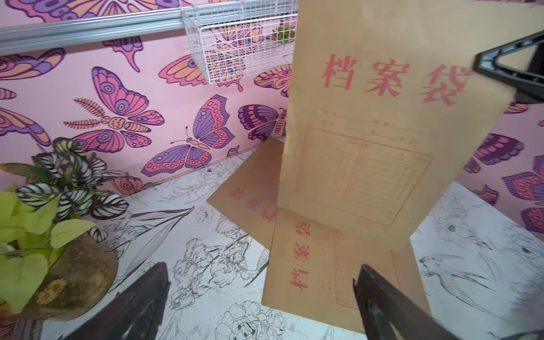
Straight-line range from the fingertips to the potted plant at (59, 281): 42 cm.
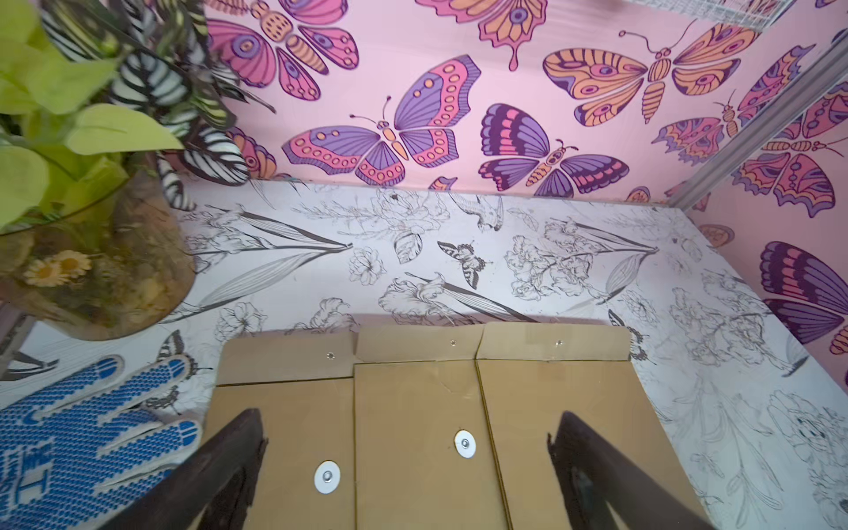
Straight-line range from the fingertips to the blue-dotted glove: 35 cm.
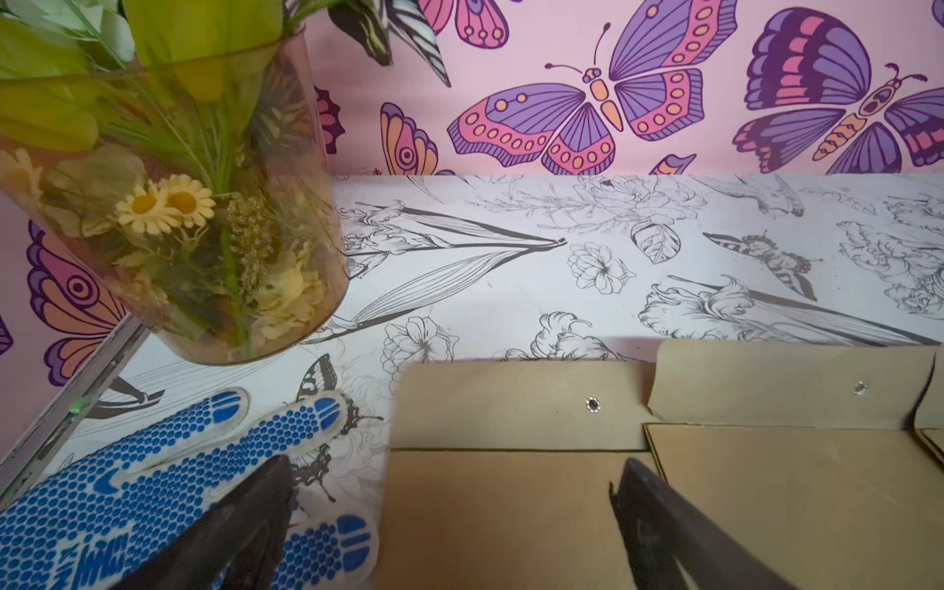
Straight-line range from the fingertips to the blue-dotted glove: 19 cm.
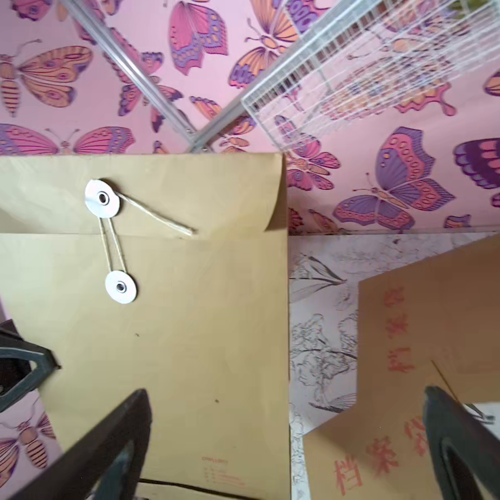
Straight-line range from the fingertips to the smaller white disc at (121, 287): 16 cm.
